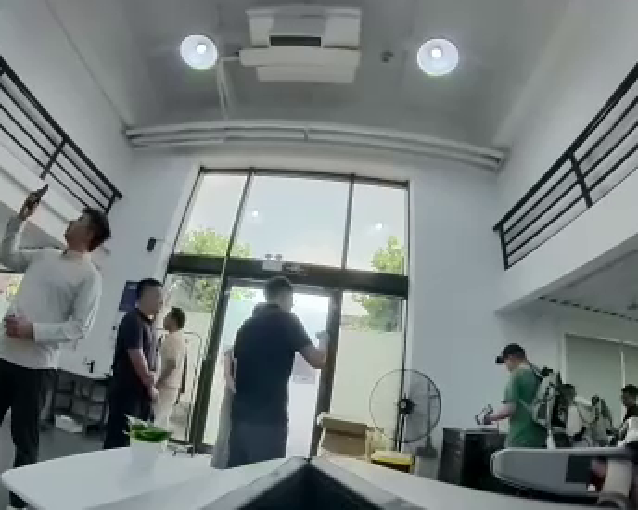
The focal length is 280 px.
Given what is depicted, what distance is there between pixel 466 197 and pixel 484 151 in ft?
2.55

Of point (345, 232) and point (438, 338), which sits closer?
point (438, 338)

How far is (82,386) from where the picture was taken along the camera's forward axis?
2.69 m

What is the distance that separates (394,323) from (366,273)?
775 mm

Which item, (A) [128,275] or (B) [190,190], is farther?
(B) [190,190]

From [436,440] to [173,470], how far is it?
289.2 centimetres

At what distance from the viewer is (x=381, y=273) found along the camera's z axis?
3.82 m

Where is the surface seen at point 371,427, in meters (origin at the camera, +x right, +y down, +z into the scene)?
(0.608, 1.861, 2.651)

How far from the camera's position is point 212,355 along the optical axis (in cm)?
334.2

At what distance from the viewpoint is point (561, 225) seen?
9.221 feet

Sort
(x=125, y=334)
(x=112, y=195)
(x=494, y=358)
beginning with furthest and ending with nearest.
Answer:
(x=112, y=195) → (x=494, y=358) → (x=125, y=334)

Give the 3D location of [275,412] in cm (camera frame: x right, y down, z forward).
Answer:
(-23.9, 85.5, 135.1)

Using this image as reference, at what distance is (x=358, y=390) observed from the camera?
10.365 feet

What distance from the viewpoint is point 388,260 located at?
4001 mm

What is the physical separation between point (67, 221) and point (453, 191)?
552.5 cm

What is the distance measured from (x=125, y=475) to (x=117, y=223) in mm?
4513

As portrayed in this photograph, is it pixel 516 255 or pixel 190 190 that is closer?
pixel 516 255

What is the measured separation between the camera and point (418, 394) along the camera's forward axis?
9.418ft

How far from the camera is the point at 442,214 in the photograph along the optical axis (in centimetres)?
406.5

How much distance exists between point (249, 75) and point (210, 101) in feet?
3.07

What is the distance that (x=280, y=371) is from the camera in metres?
1.45

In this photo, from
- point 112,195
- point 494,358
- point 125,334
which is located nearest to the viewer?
point 125,334

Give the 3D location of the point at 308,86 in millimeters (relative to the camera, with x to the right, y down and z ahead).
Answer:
(-145, -2806, 4521)
